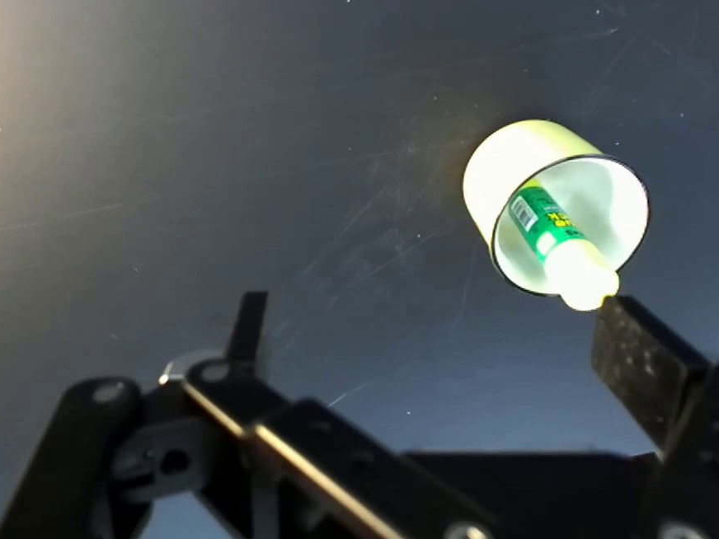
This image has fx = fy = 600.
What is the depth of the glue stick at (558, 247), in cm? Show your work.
Physical size ~ 2.8 cm
Edge pixels: (541, 261), (580, 231)
Size in the image = sqrt((580 - 541)**2 + (261 - 231)**2) = 49 px
Depth = focal length * physical size / size in the image = 600 * 2.8 / 49 = 34.3 cm
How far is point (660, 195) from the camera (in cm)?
44.7
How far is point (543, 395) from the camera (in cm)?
53.5
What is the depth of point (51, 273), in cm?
45.2
